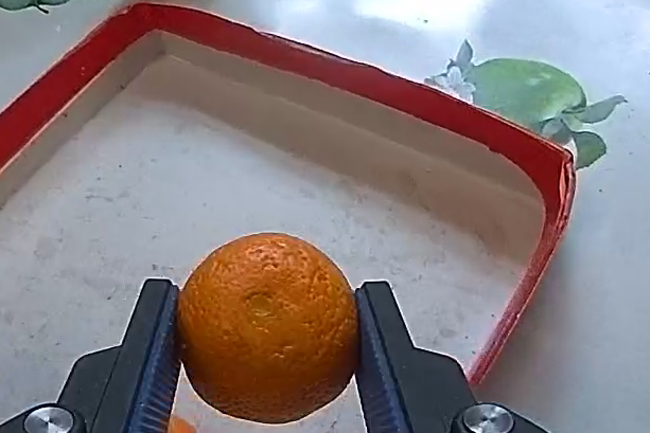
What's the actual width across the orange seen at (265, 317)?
approx. 30 millimetres
